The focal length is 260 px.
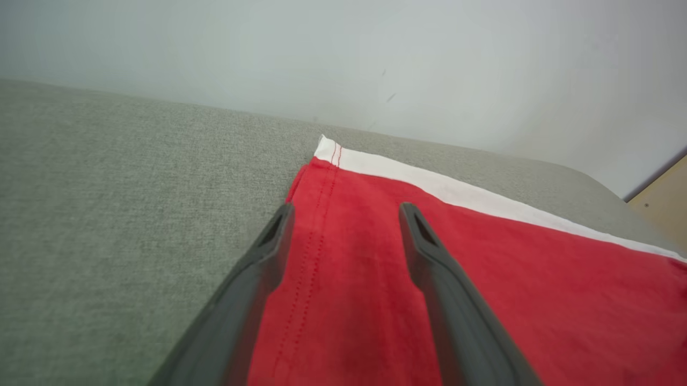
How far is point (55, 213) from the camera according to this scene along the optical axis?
100 millimetres

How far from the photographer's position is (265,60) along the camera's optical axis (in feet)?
0.929

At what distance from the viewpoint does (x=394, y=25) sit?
28.3cm

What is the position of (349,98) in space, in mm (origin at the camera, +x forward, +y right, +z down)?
(332, 7, -137)

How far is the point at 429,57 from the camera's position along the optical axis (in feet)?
1.036

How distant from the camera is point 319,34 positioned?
275 millimetres

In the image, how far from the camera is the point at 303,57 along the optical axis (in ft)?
0.945

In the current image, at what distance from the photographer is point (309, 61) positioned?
0.958 ft

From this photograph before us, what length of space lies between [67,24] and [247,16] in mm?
165

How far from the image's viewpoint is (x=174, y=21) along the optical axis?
24.1 cm

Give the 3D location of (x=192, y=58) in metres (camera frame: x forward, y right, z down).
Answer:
(0.266, -0.159, -0.155)

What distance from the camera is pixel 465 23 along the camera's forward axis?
29.6 cm

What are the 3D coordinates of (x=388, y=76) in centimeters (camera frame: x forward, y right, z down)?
(32.3, 5.5, -16.2)

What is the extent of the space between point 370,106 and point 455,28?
0.133 metres
